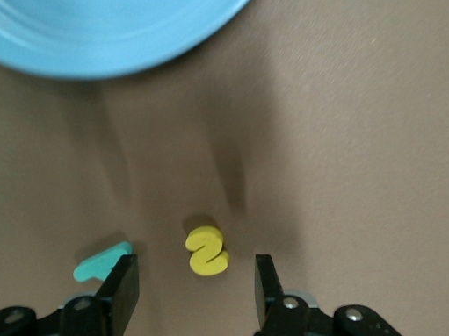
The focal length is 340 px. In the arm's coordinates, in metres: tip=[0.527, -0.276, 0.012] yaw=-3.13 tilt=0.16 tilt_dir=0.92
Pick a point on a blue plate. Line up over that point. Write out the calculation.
Blue plate: at (51, 3)
Going straight down, the gripper lands at: (199, 257)
Gap right in the image: about -0.071 m
Gap up in the image: about 0.128 m
Image right, in the arm's axes = (cos(yaw), sin(yaw)) = (cos(-3.13), sin(-3.13)) = (-1.000, -0.012)
Image up, in the arm's axes = (-sin(yaw), cos(yaw)) = (0.012, -1.000)
Move = gap right * image right + gap up * image up = -0.071 * (-1.000, -0.012) + 0.128 * (0.012, -1.000) = (0.073, -0.127) m
Goal = tip + move = (0.527, -0.276) + (0.073, -0.127) = (0.600, -0.403) m
Distance to move = sqrt(0.073^2 + (-0.127)^2) = 0.146 m
Already lined up (within 0.02 m)? 0.146 >= 0.02, so no
